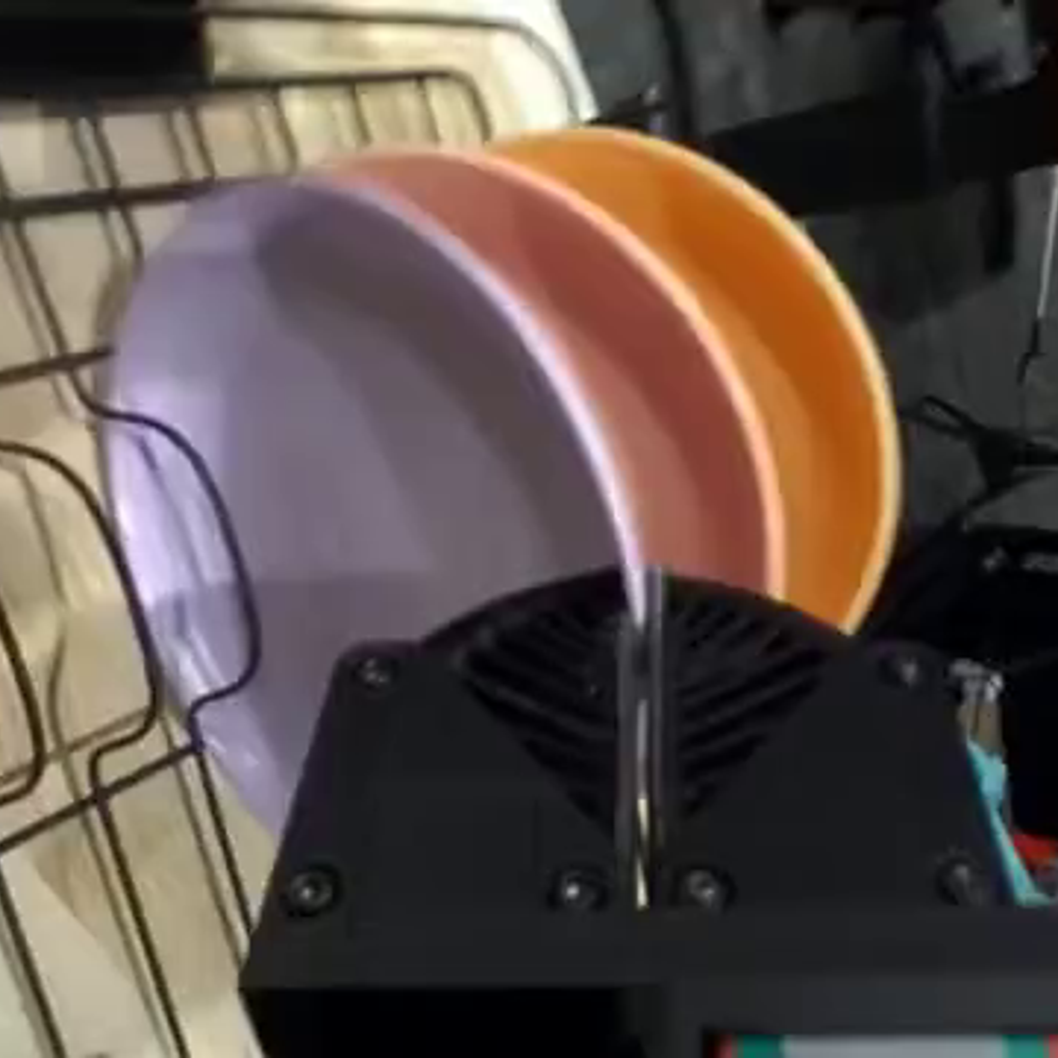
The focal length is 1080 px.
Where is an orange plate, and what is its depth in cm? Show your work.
Position in the image: (742, 254)
Opposite edges: (610, 130), (888, 552)
Size in the image = √((888 − 610)² + (552 − 130)²) = 505 px
True size ≈ 12.8 cm
Depth = focal length × true size / size in the image = 1080 × 12.8 / 505 = 27.4 cm
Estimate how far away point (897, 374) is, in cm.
251.7
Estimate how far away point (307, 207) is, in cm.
21.3
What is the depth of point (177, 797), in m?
0.311
